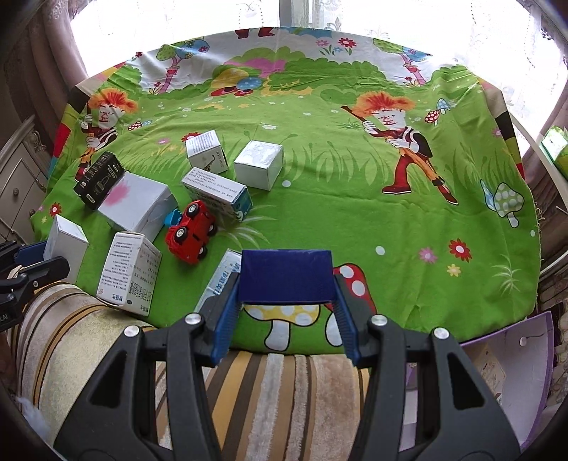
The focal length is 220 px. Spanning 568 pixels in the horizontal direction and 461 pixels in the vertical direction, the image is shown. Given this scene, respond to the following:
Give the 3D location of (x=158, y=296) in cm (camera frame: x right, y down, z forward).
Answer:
(-12.2, 7.3, 17.2)

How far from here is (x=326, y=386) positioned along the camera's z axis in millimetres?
104

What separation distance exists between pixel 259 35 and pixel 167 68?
0.250 metres

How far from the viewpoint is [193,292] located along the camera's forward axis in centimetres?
17.6

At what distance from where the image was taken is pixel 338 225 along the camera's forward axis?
21.3cm

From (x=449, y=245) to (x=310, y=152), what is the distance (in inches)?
8.13

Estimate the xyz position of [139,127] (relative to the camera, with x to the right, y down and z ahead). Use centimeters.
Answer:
(-30.4, -19.0, 34.5)

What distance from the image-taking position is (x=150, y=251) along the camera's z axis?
174 millimetres

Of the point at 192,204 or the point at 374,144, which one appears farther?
the point at 374,144

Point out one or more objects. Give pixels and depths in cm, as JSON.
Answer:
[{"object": "red toy car", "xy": [190, 231], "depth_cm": 18.0}, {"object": "stiff blue box", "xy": [285, 275], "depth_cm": 10.4}]

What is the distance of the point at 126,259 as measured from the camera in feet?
0.491

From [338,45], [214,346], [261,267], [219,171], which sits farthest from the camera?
[338,45]

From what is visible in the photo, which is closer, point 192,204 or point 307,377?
point 307,377

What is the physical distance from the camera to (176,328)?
0.068m

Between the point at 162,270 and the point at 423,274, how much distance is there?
25.4 centimetres

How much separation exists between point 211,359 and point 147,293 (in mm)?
146

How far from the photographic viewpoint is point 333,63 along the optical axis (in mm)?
389

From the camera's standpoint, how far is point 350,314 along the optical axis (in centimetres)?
8.2
